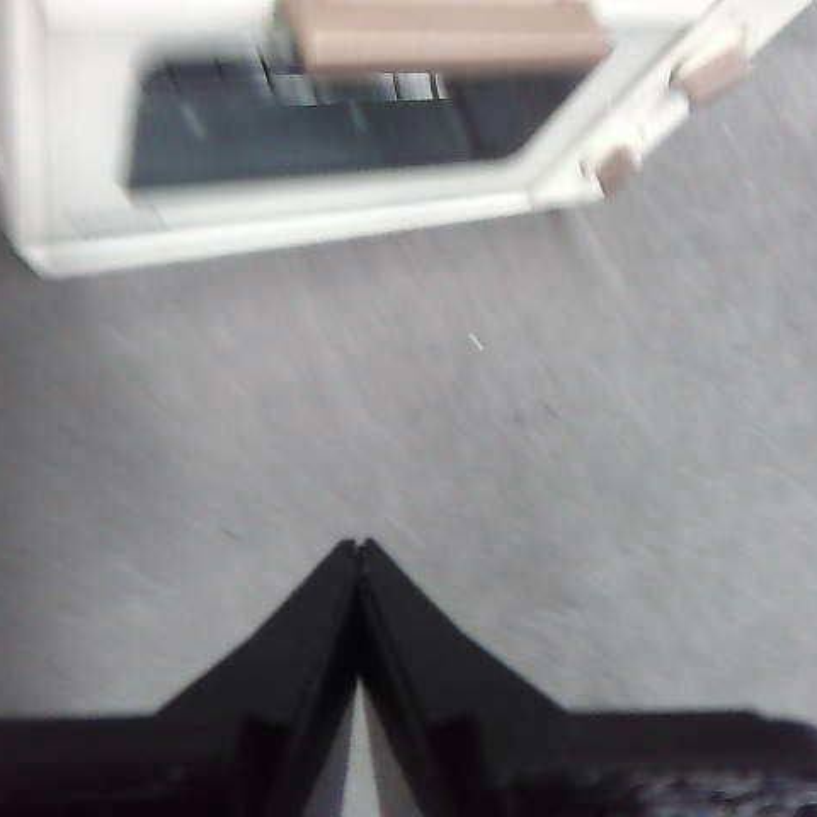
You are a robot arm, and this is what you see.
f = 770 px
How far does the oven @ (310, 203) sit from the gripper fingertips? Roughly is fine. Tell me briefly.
Straight-line range from the fingertips to the oven @ (310, 203): 30 cm.

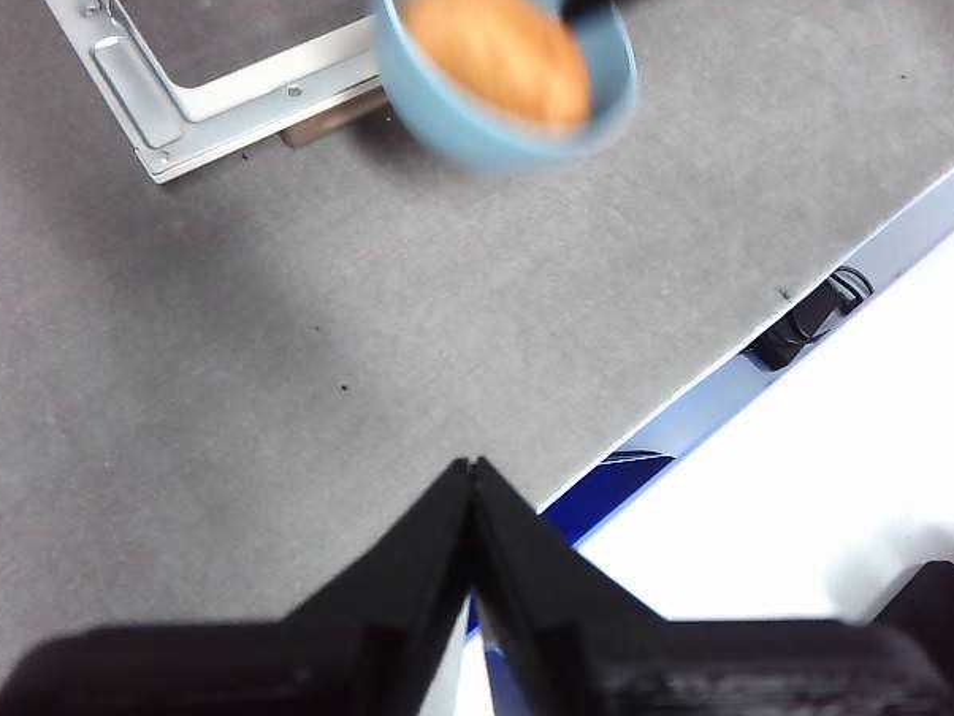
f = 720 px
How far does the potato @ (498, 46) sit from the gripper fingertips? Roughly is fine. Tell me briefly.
Straight-line range from the fingertips to the potato @ (498, 46): 25 cm.

